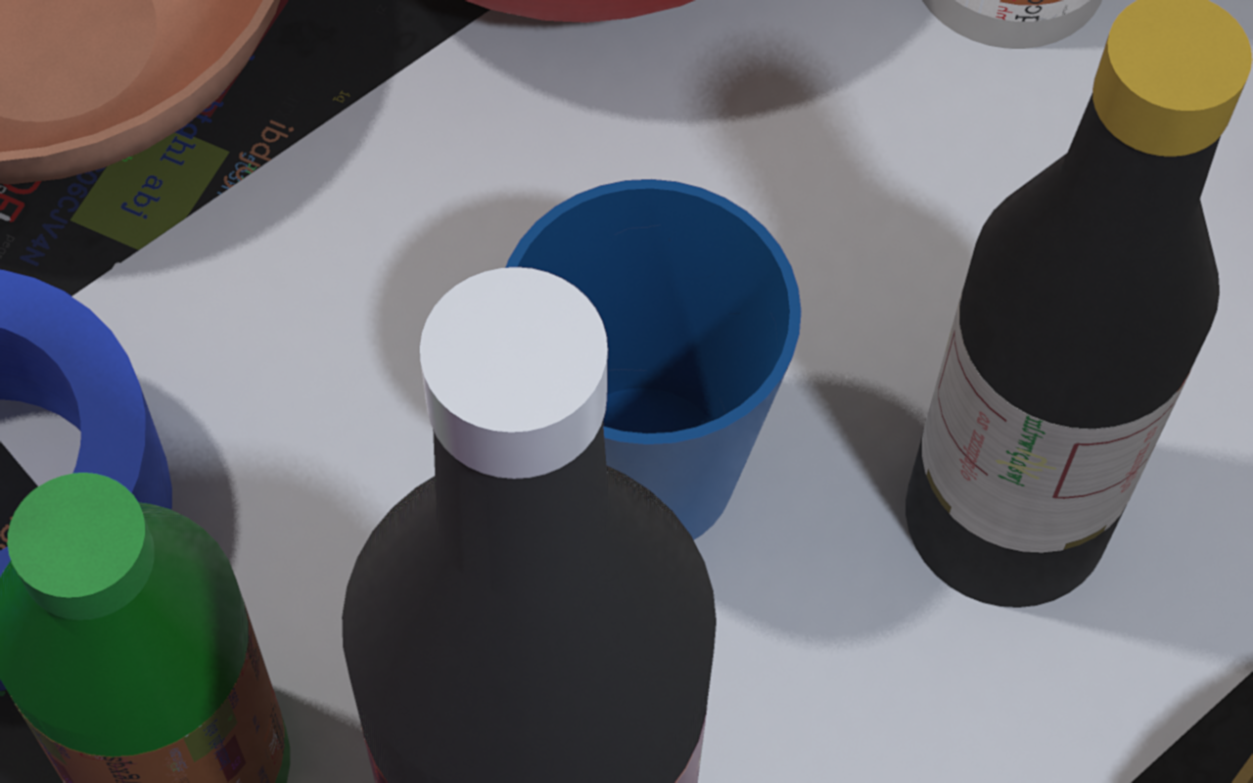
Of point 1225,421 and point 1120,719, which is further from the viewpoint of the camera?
point 1225,421

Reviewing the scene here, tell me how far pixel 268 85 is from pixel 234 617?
25.4 centimetres

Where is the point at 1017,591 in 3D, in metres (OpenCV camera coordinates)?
(0.111, 0.057, 0.678)

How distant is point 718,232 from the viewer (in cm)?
64.5

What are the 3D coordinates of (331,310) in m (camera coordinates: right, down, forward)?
(-0.090, -0.025, 0.731)

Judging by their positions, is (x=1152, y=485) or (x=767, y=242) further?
(x=1152, y=485)

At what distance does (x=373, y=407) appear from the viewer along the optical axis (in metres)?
0.716

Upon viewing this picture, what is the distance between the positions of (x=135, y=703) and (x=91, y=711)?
0.034ft

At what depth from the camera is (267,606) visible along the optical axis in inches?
27.00

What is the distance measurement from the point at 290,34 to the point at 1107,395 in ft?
1.073

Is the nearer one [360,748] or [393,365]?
[360,748]

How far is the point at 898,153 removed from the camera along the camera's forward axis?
29.92 inches

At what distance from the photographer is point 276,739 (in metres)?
0.637

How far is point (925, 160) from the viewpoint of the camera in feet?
2.490

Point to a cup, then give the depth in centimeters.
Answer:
(676, 329), 68.8 centimeters

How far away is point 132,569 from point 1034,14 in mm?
373

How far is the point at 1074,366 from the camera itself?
564 millimetres

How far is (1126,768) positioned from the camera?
667 millimetres
